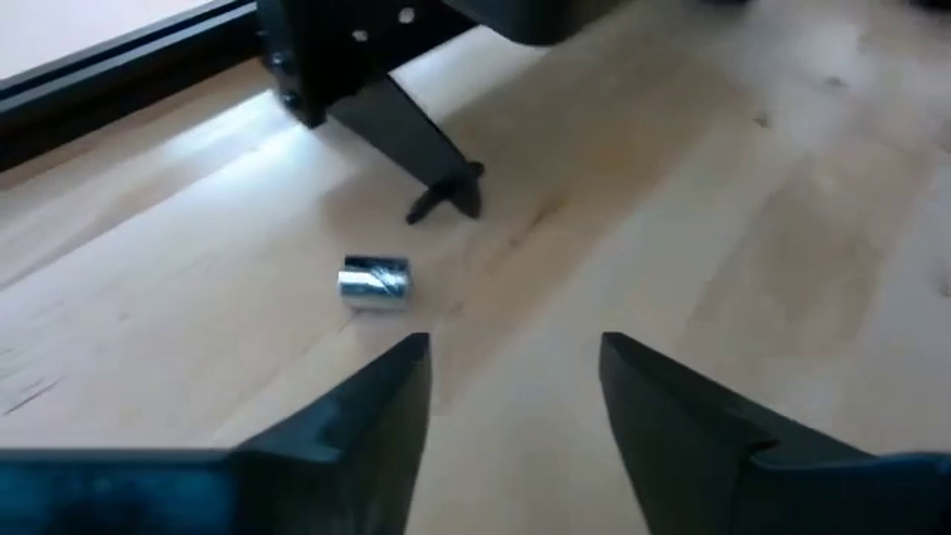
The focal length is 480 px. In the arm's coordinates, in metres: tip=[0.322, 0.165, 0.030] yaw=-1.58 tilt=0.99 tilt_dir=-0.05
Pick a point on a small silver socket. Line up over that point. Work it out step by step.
Small silver socket: at (372, 281)
Going straight down, the gripper lands at: (505, 415)
Error right in the picture ≈ -0.041 m
Error up in the picture ≈ 0.037 m
Picture right, in the arm's axes = (cos(yaw), sin(yaw)) = (cos(-1.58), sin(-1.58)) = (-0.009, -1.000)
Picture up, in the arm's axes = (-sin(yaw), cos(yaw)) = (1.000, -0.009)
Move = error right × picture right + error up × picture up = -0.041 × (-0.009, -1.000) + 0.037 × (1.000, -0.009) = (0.037, 0.041) m
New position = tip + move = (0.322, 0.165) + (0.037, 0.041) = (0.359, 0.206) m
Length of the move = √(0.037² + 0.041²) = 0.055 m
Lined up to begin with (within 0.02 m)? 0.055 ≥ 0.02, so no
